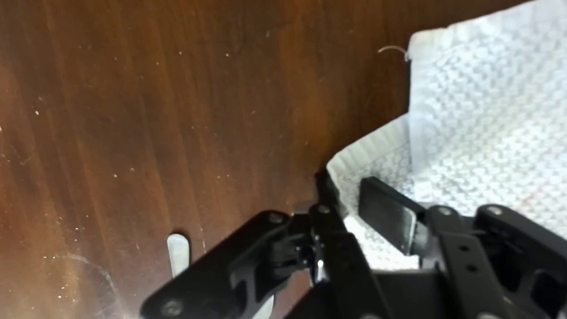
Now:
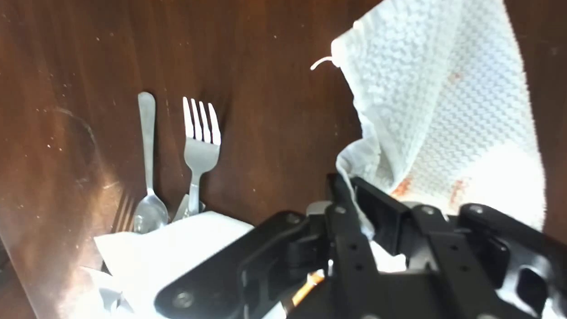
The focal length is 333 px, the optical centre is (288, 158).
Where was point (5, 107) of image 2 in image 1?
[7, 255]
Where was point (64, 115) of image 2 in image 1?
[77, 262]
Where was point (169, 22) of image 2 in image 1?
[204, 153]
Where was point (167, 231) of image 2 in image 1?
out of view
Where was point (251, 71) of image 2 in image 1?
hidden
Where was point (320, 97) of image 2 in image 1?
hidden
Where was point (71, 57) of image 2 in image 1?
[83, 198]
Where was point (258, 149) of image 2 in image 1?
hidden
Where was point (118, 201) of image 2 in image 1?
out of view
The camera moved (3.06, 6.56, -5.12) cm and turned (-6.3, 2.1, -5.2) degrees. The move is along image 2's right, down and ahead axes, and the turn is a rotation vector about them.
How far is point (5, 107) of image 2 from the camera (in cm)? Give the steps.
In image 1: (7, 255)
Lens distortion: small
With the camera's turn undone = (7, 255) rotated by (6.3, -2.1, 5.2) degrees = (-14, 192)
Parallax in y = 192 - 107 = 85 px
Pixels from centre = 192 - 158 = 34 px
Depth = (focal length * move down - pixels from centre * move ahead) / parallax = (333 * 6.56 - 34 * (-5.12)) / 85 = (2184.48 - (-174.08)) / 85 = 2358.56 / 85 = 27.7 cm
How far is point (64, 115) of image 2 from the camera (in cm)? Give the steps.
In image 1: (77, 262)
Lens distortion: small
With the camera's turn undone = (77, 262) rotated by (6.3, -2.1, 5.2) degrees = (58, 205)
Parallax in y = 205 - 115 = 90 px
Pixels from centre = 205 - 158 = 47 px
Depth = (focal length * move down - pixels from centre * move ahead) / parallax = (333 * 6.56 - 47 * (-5.12)) / 90 = (2184.48 - (-240.64)) / 90 = 2425.12 / 90 = 26.9 cm
